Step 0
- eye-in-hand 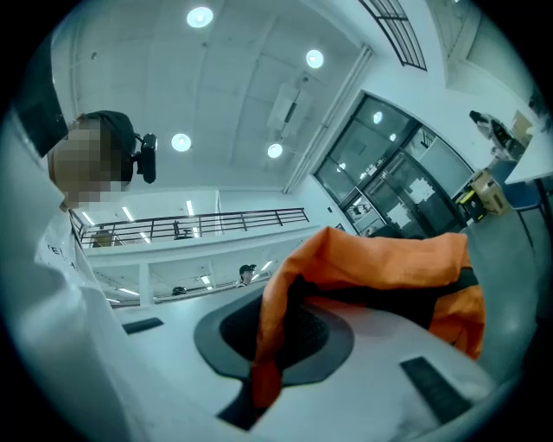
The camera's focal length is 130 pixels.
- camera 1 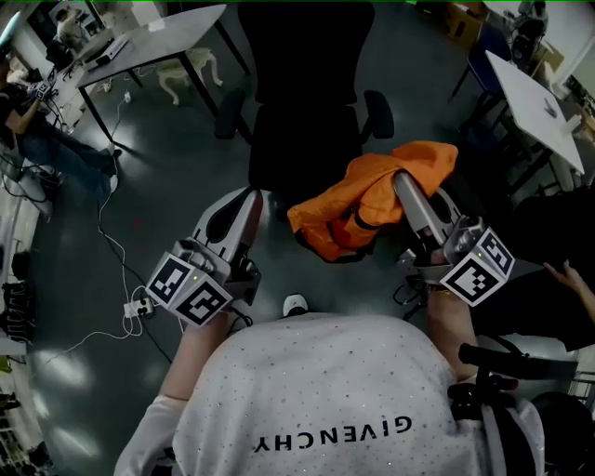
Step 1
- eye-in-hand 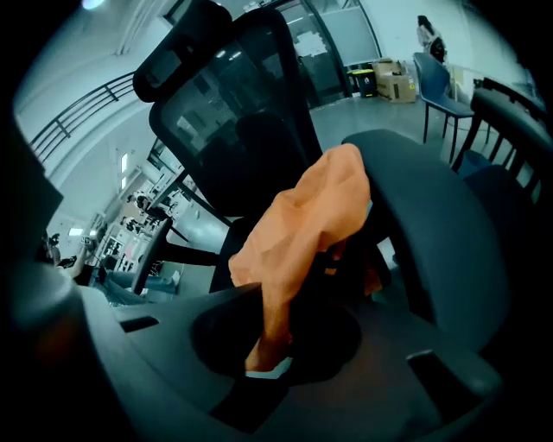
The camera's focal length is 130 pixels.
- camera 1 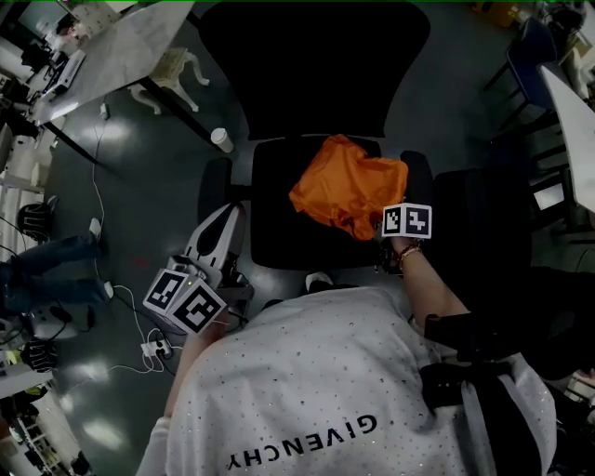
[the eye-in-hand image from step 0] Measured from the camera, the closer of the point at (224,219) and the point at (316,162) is the point at (224,219).
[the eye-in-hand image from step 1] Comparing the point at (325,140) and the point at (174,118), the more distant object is the point at (325,140).
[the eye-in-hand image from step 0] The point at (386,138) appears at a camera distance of 2.83 metres.
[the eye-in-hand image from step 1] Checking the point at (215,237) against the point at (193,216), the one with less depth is the point at (215,237).
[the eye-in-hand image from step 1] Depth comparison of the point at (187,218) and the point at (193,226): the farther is the point at (187,218).
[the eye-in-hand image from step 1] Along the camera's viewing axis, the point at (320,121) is 2.09 metres out.
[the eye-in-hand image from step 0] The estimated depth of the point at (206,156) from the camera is 4.57 metres.
